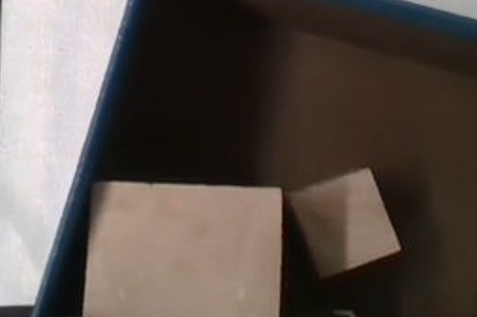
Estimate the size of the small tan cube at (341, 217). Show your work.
Physical span ~ 3.0 cm
Edge pixels: (327, 181), (360, 265)
Span in the image = sqrt((360 - 327)**2 + (265 - 181)**2) = 90 px
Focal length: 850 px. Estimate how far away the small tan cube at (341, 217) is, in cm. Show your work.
Depth = focal length * physical span / span in the image = 850 * 3.0 / 90 = 28.3 cm
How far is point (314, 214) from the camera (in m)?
0.294
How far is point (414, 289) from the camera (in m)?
0.318
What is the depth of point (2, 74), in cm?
33.3
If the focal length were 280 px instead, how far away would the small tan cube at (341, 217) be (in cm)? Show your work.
Depth = focal length * physical span / span in the image = 280 * 3.0 / 90 = 9.3 cm
